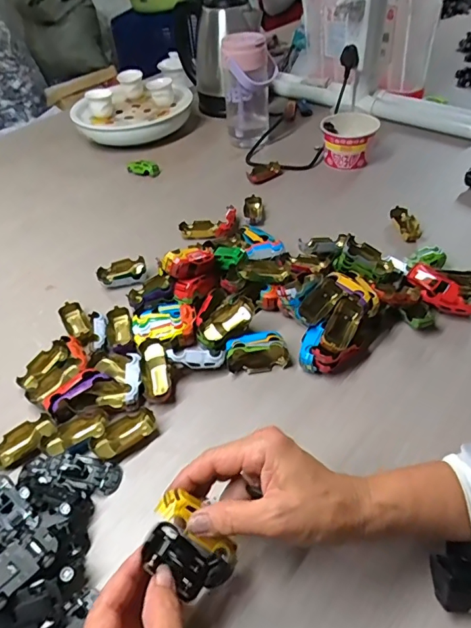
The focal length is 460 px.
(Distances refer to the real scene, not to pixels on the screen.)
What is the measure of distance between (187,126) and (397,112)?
0.415 metres

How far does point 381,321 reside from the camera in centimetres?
52.0

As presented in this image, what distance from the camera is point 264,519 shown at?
28.7 cm

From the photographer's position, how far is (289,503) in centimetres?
29.0

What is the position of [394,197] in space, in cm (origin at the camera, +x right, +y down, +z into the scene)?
(25.8, -18.9, 74.7)

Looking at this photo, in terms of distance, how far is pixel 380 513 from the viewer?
0.989ft

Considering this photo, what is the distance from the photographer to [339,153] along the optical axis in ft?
2.498

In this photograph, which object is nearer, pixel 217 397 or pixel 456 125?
pixel 217 397

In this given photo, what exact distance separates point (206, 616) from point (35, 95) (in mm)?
2264

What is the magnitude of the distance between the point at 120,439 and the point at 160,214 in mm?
438

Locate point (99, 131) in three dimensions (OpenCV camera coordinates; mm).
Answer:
(-264, -353, 891)

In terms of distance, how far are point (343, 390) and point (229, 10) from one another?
783 millimetres

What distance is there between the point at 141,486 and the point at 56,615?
11.9cm

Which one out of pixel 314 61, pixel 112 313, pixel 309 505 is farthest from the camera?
pixel 314 61

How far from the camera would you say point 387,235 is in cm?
64.7

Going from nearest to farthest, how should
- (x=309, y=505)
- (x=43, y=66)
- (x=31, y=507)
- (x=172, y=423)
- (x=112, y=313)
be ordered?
1. (x=309, y=505)
2. (x=31, y=507)
3. (x=172, y=423)
4. (x=112, y=313)
5. (x=43, y=66)

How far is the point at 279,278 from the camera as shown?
55.8cm

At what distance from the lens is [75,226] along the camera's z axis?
75.7cm

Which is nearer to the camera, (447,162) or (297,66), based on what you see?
(447,162)

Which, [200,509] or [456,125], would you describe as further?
[456,125]

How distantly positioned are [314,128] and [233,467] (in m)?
0.733

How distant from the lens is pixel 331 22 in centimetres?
88.3

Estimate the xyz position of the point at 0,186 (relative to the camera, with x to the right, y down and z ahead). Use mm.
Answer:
(-432, -234, 845)
